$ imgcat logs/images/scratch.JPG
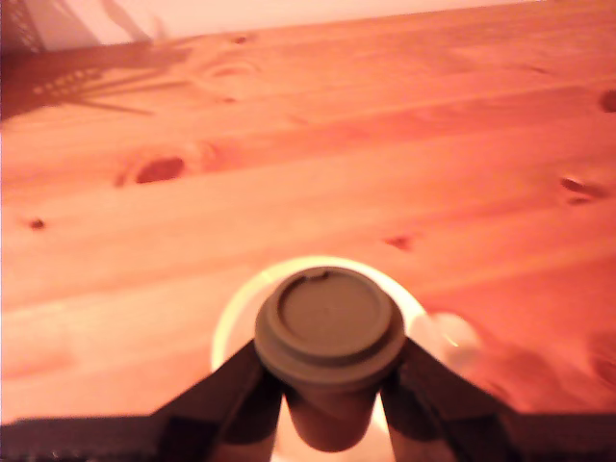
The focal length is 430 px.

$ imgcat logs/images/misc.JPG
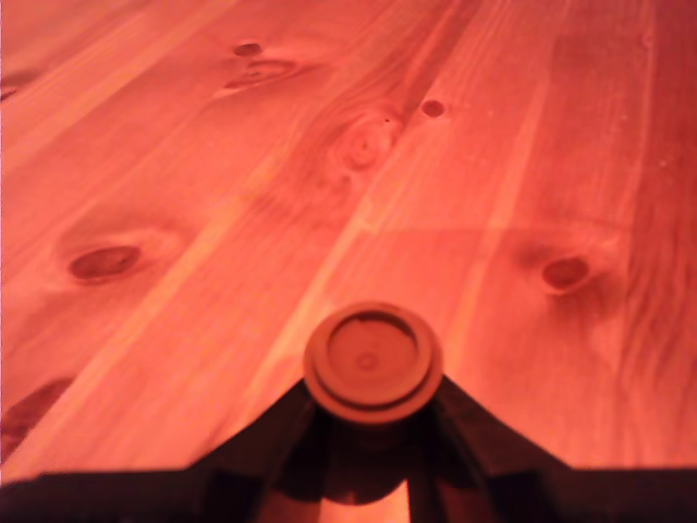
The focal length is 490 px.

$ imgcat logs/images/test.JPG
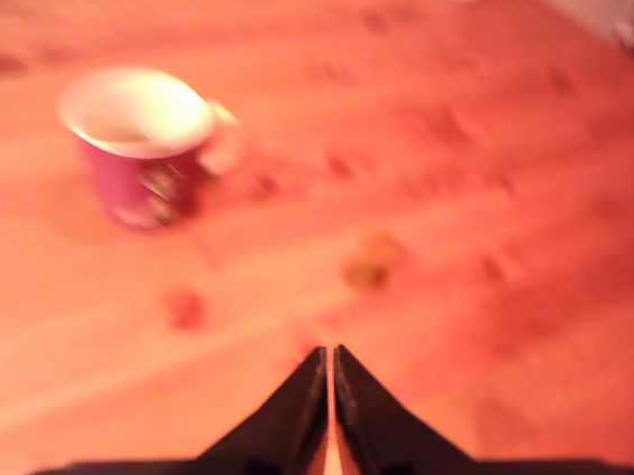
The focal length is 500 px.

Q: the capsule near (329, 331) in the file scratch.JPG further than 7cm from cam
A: yes
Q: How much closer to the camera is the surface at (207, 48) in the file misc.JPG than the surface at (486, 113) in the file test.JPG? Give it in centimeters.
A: 26.0
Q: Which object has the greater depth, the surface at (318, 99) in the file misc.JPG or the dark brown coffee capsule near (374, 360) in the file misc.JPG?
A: surface at (318, 99) in the file misc.JPG
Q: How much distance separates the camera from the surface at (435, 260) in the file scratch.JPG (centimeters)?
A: 28.5
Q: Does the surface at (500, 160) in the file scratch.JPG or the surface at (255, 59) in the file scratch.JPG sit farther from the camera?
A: surface at (255, 59) in the file scratch.JPG
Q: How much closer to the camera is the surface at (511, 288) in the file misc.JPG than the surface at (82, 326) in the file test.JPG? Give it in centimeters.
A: 14.6
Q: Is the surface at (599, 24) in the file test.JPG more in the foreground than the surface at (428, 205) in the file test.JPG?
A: no
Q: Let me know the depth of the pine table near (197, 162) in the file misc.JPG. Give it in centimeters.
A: 20.1
